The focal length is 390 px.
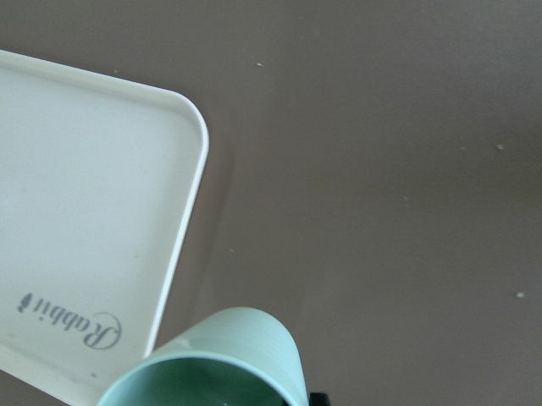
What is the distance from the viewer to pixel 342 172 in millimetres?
239

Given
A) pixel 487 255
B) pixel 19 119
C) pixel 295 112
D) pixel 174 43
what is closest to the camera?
pixel 487 255

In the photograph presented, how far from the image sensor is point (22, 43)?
0.306 metres

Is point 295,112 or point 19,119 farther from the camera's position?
point 19,119

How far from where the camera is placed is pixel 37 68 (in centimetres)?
29.6

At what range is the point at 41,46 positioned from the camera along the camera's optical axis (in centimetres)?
30.1

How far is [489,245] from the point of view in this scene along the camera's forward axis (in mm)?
217

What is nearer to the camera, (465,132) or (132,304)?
(465,132)

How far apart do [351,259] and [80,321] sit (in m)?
0.194

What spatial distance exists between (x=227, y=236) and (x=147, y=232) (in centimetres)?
5.7

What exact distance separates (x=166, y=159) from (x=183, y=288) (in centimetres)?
8.8

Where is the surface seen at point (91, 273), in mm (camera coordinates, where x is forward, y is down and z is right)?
(276, 51, -127)

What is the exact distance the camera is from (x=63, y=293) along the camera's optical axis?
0.922 feet

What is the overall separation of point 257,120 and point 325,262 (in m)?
0.101

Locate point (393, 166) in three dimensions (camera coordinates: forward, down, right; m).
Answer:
(0.232, -0.021, 0.072)

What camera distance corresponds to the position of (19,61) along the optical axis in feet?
0.982

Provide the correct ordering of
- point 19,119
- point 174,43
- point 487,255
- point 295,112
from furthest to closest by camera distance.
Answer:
point 19,119 → point 174,43 → point 295,112 → point 487,255

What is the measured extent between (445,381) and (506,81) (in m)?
0.172

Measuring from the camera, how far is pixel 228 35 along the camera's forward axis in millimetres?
263

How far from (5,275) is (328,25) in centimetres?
29.3

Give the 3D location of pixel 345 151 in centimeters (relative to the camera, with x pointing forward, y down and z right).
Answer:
(24.0, -3.1, 4.5)

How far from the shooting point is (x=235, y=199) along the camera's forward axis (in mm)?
255

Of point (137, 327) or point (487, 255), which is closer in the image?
point (487, 255)
